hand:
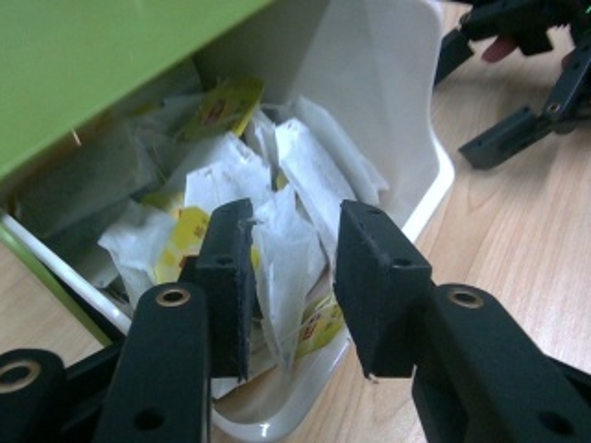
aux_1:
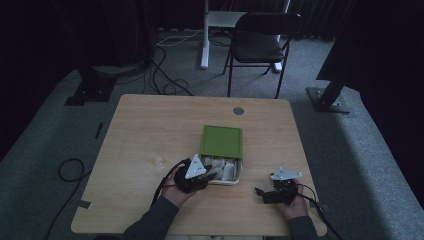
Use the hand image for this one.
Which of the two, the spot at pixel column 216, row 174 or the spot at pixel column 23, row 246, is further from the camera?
The spot at pixel column 216, row 174
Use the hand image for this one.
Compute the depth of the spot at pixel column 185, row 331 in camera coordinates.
Approx. 6.2 cm
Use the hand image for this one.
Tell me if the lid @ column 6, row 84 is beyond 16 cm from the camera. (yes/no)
No
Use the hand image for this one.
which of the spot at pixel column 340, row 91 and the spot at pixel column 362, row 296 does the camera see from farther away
The spot at pixel column 340, row 91
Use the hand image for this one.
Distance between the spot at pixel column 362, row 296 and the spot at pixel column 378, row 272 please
Approx. 0.9 cm
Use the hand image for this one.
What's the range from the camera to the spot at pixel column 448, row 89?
Approx. 30.3 cm
